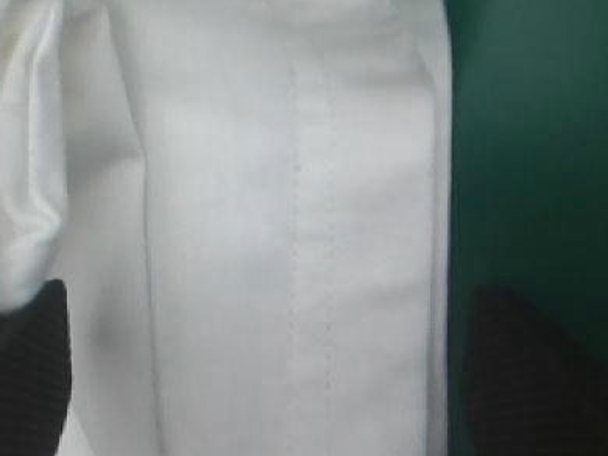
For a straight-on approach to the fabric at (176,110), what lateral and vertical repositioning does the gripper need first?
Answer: 1.6 centimetres left, 2.9 centimetres up
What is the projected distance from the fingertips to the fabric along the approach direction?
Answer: 2.6 centimetres
